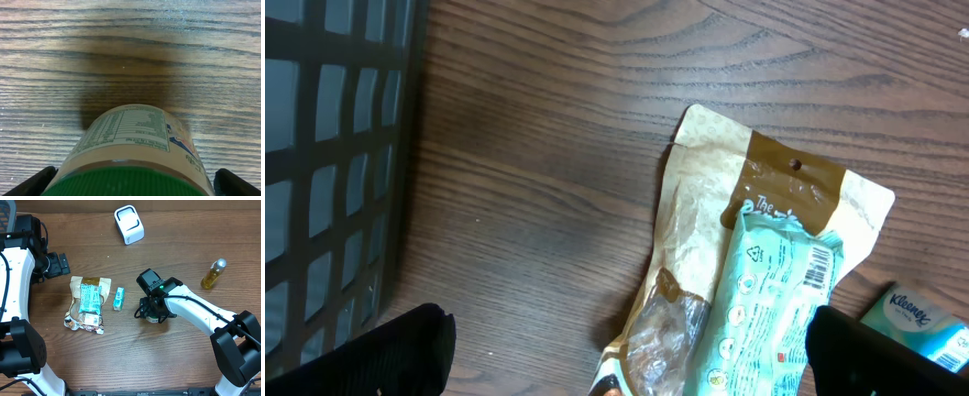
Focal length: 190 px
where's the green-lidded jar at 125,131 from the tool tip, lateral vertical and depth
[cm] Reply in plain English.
0.6 cm to the left, 2.9 cm up and 0.4 cm back to reach the green-lidded jar at 125,131.
